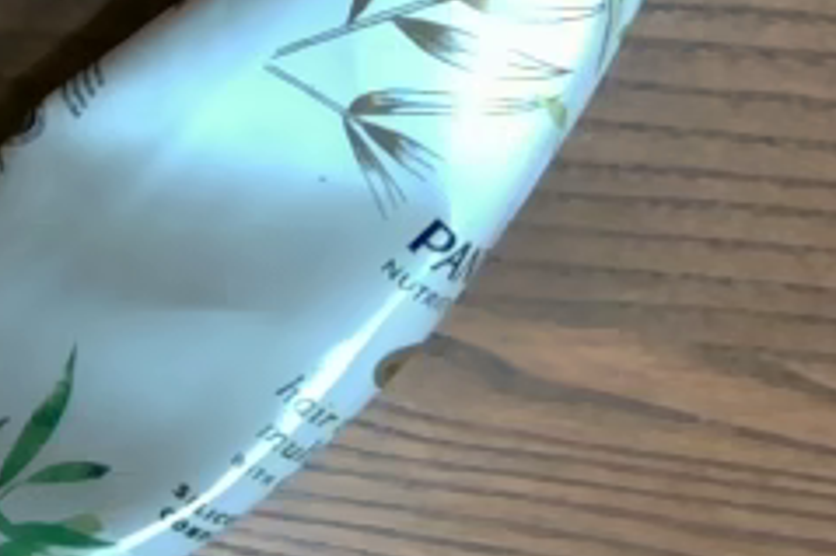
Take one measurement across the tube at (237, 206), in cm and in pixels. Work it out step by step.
Real span ≈ 5.7 cm
Endpoints: (110, 57), (387, 380)
Span in the image = √((387 − 110)² + (380 − 57)²) = 426 px
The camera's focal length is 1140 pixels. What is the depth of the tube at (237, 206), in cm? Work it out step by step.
Distance = focal length × real span ÷ span in the image = 1140 × 5.7 ÷ 426 = 15.3 cm
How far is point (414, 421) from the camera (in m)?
0.21
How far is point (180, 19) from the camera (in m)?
0.15
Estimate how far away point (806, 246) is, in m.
0.21
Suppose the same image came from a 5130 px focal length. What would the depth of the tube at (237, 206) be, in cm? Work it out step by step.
Distance = focal length × real span ÷ span in the image = 5130 × 5.7 ÷ 426 = 68.6 cm
